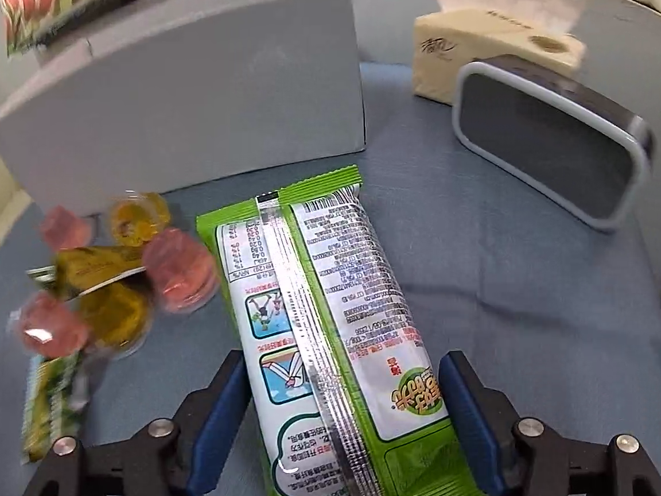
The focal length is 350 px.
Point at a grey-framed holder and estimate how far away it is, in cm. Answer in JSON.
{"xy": [539, 124], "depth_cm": 17.5}
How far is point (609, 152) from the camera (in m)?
0.145
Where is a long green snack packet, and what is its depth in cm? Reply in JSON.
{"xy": [366, 461], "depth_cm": 9.1}
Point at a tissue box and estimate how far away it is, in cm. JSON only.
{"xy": [446, 39], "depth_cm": 22.5}
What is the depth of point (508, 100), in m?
0.183
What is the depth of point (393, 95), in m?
0.293
